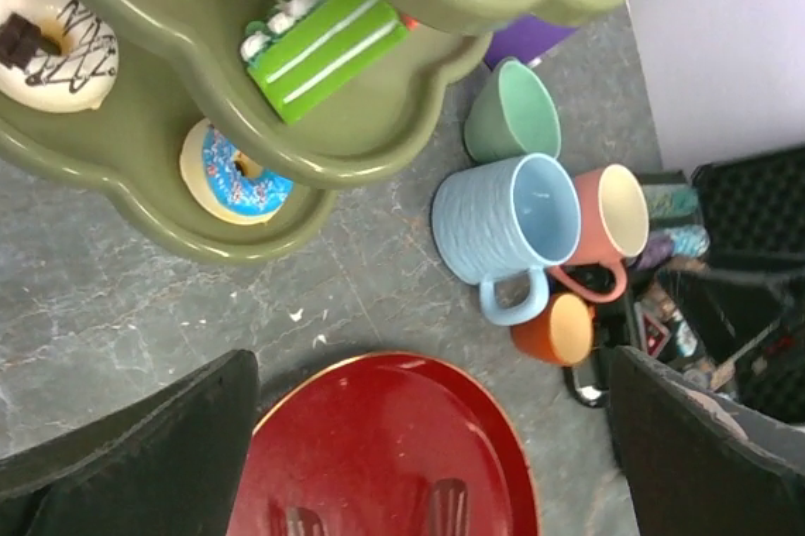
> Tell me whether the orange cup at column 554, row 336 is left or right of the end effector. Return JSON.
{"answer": "right"}
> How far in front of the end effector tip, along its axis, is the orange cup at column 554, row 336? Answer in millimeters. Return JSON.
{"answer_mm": 212}
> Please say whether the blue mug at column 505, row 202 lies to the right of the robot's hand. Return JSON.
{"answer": true}
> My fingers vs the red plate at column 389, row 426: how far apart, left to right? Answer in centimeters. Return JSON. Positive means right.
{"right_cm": -3.3}
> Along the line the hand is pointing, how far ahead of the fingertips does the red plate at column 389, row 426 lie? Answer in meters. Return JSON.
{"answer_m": 0.123}
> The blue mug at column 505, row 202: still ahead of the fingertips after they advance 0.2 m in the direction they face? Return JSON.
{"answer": true}
